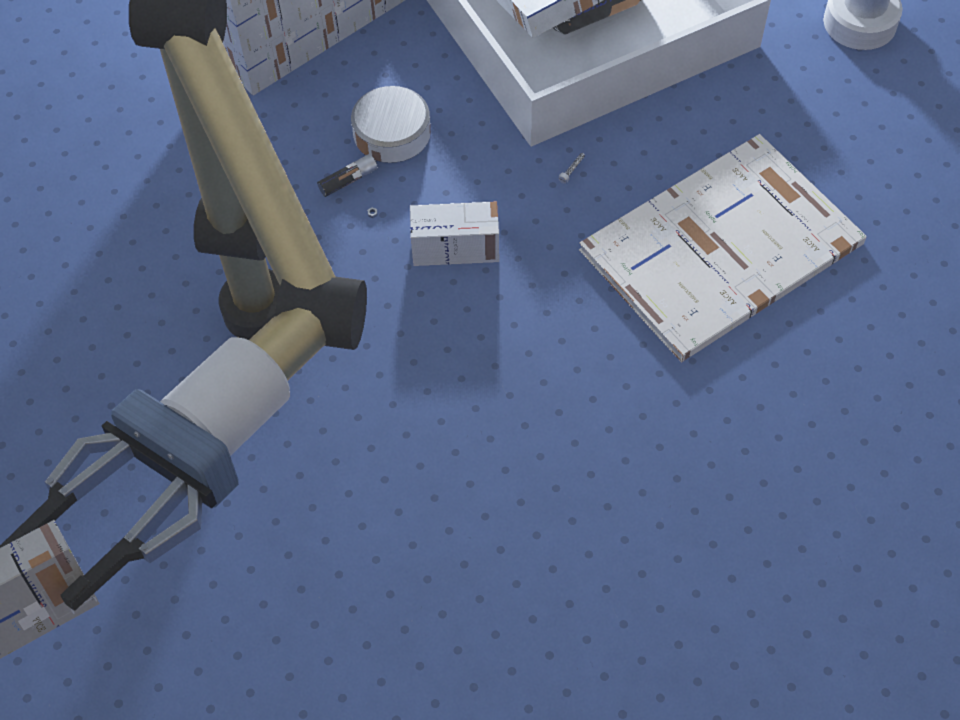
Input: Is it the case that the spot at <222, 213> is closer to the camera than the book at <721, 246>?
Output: Yes
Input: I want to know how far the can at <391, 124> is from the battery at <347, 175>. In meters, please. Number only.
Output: 0.07
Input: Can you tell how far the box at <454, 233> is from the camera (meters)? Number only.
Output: 1.39
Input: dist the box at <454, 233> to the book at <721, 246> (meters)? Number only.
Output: 0.28
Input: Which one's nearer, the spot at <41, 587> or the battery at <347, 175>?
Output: spot at <41, 587>
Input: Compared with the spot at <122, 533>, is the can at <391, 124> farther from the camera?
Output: Yes
